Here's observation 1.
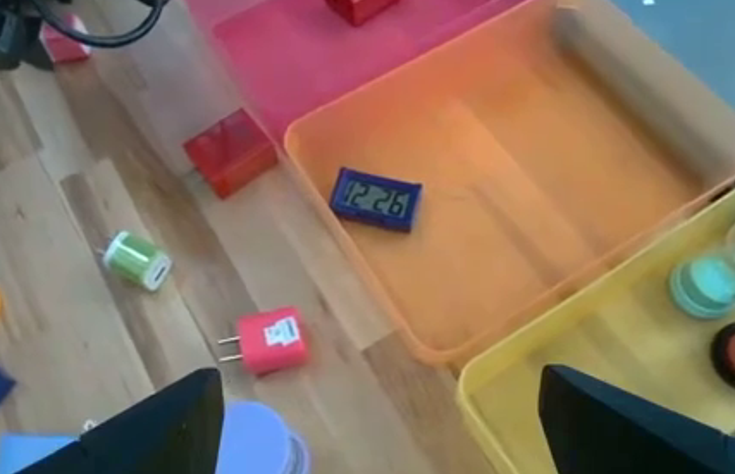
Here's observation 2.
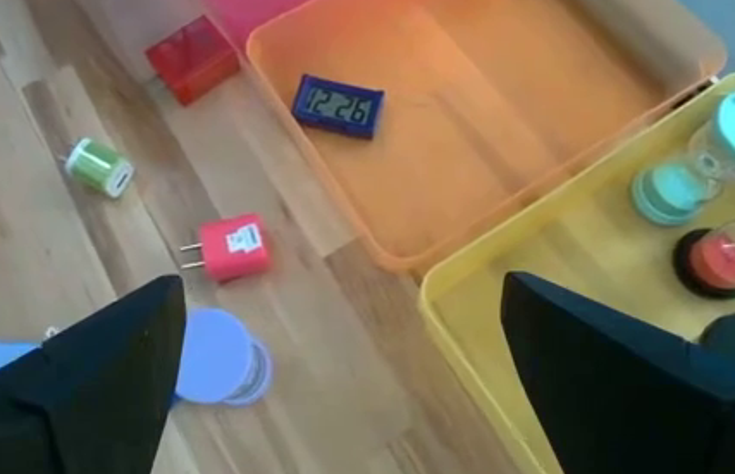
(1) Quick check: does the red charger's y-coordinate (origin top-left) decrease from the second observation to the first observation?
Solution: no
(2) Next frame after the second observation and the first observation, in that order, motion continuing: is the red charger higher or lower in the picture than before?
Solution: lower
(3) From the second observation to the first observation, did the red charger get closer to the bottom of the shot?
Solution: yes
